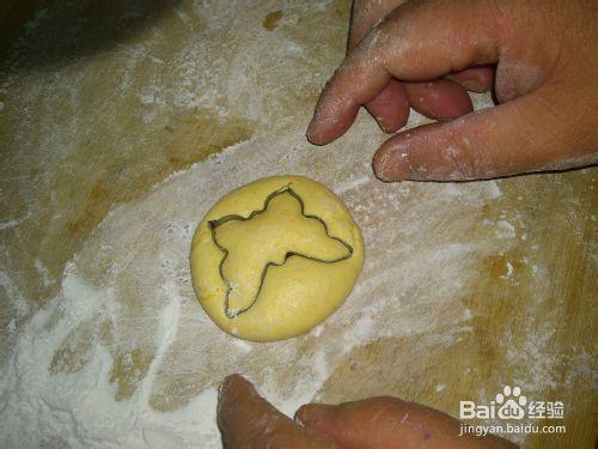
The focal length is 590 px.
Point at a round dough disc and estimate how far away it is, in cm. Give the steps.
Pixel: (275, 258)
Opposite edges: (202, 305), (347, 211)
Apparent span = √((347 - 202)² + (305 - 211)²) = 173 px
True span ≈ 8.0 cm
Depth = focal length × true span / apparent span = 590 × 8.0 / 173 = 27.3 cm
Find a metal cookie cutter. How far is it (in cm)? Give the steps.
Pixel: (268, 265)
Opposite edges: (220, 275), (321, 218)
Apparent span = √((321 - 220)² + (275 - 218)²) = 116 px
True span ≈ 5.3 cm
Depth = focal length × true span / apparent span = 590 × 5.3 / 116 = 27.0 cm
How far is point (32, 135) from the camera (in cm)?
33.4
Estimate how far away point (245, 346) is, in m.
0.289
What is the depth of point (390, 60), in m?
0.273
